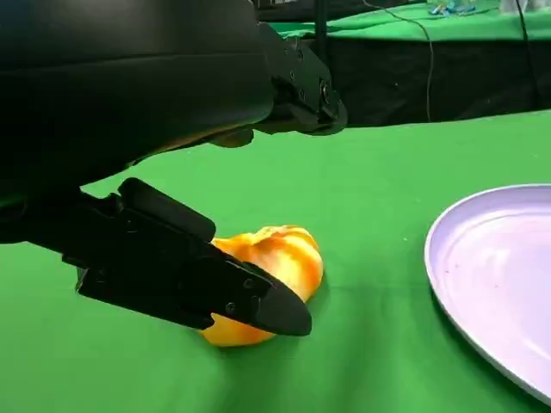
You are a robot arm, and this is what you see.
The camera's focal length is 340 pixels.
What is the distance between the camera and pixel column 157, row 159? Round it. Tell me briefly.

Pixel column 157, row 159 sits about 50 centimetres away.

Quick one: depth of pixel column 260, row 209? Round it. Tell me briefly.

Estimated at 35 centimetres.

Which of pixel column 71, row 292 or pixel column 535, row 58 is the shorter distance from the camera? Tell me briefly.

Pixel column 71, row 292 is nearer.

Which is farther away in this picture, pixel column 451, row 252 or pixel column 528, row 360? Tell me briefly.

The more distant is pixel column 451, row 252.

